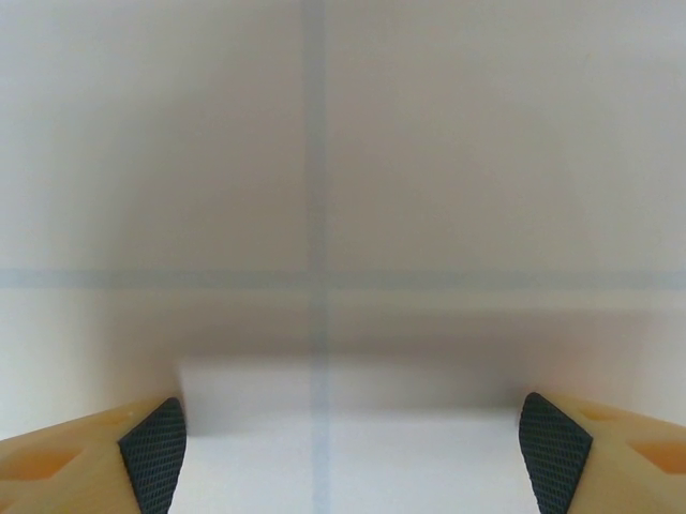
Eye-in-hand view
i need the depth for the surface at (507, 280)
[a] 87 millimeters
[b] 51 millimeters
[a]

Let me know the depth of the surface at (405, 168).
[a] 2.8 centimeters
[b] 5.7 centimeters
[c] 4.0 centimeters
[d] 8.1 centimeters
[d]

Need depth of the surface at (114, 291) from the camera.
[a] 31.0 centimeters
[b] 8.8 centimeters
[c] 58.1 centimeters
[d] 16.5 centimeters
[b]

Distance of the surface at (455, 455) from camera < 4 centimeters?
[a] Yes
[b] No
[b]

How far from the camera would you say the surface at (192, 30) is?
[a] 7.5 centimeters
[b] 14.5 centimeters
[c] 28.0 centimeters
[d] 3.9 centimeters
[a]

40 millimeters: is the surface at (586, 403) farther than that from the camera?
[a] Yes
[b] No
[a]

